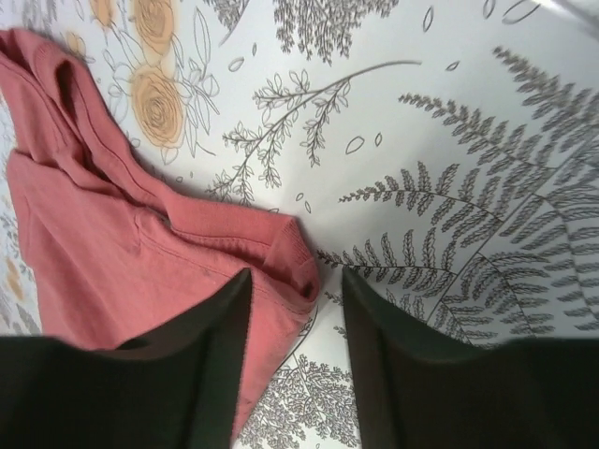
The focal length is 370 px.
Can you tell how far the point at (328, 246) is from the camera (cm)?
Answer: 15.3
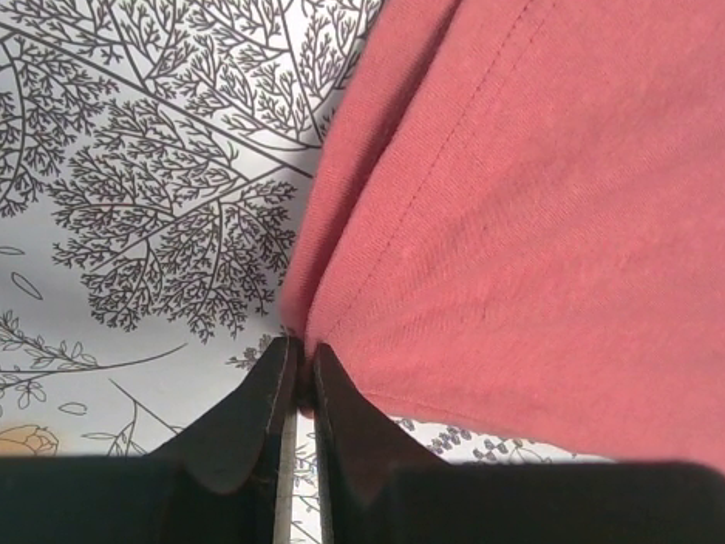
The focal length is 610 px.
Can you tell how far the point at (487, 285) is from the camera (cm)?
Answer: 17.1
